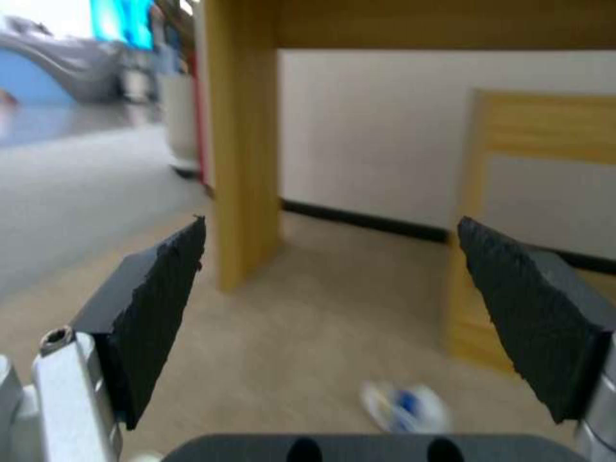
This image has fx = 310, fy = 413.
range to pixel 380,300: 954 millimeters
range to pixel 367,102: 1290 millimeters
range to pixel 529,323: 88 millimeters
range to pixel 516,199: 1151 millimeters
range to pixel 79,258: 1122 millimeters
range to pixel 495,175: 1162 millimeters
